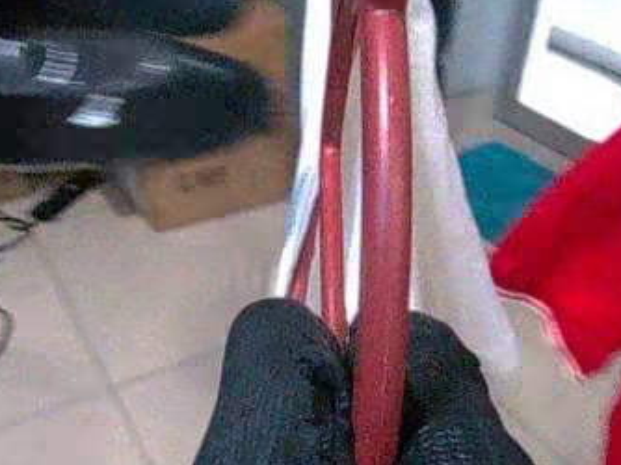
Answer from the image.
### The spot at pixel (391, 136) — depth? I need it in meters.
Roughly 0.069m from the viewpoint.

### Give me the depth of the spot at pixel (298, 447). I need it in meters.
0.064m or so.

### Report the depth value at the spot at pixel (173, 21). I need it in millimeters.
I'd estimate 191mm.

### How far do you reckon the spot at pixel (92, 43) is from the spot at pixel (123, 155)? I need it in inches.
It's about 0.8in.

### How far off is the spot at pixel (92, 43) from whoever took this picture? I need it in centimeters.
14.0cm.

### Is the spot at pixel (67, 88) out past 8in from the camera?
Nope.

